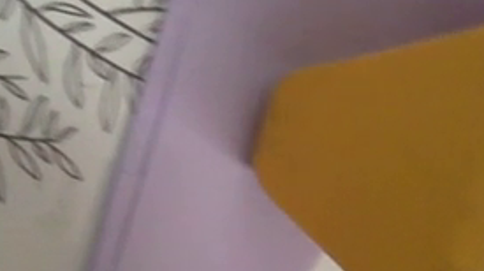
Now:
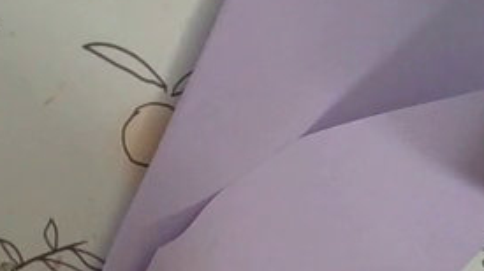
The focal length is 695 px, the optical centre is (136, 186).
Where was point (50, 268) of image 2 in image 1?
out of view
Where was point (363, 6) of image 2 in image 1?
out of view
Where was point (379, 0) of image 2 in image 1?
out of view
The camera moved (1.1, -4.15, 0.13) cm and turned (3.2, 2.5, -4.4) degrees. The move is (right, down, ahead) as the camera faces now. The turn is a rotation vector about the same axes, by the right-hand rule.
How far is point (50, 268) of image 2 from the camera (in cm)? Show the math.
Match in image 1: out of view, so can't triangulate
Depth by eye ≈ 8.1 cm
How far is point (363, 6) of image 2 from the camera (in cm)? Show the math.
Match in image 1: out of view, so can't triangulate
Depth by eye ≈ 9.6 cm
